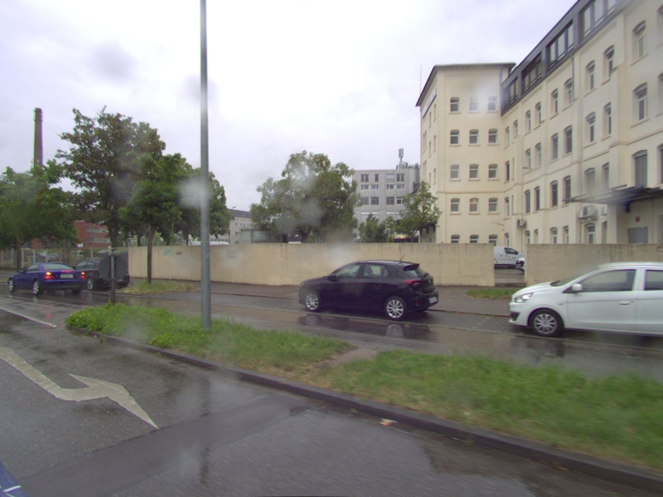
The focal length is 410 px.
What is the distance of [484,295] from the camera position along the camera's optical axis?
1410 centimetres

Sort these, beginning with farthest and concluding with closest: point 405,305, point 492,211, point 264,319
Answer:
point 492,211
point 264,319
point 405,305

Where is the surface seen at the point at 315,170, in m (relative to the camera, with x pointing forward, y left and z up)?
(20.99, 0.85, 3.85)

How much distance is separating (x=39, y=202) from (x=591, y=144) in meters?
36.4

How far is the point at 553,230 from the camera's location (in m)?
35.6

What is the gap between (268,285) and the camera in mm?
18587

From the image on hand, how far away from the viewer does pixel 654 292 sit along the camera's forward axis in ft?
25.4

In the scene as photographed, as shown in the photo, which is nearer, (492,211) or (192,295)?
(192,295)

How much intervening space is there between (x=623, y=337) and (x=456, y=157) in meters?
40.4

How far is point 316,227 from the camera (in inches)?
870

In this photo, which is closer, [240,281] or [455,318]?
[455,318]

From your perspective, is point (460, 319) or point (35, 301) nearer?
point (460, 319)

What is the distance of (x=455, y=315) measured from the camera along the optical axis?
430 inches

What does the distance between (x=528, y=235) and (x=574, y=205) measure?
966 cm

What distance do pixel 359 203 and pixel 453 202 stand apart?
27.2 metres

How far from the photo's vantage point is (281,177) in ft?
75.4

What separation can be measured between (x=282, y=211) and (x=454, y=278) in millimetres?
8495

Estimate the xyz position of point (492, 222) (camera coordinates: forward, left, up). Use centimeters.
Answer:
(4600, -1734, 275)

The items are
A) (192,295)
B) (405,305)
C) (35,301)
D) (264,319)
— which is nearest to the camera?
(405,305)

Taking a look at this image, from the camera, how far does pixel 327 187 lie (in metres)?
19.6

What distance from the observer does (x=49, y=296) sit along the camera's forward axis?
1488 cm

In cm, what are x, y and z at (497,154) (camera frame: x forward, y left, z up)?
(4606, -1797, 995)

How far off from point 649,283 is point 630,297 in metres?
0.40
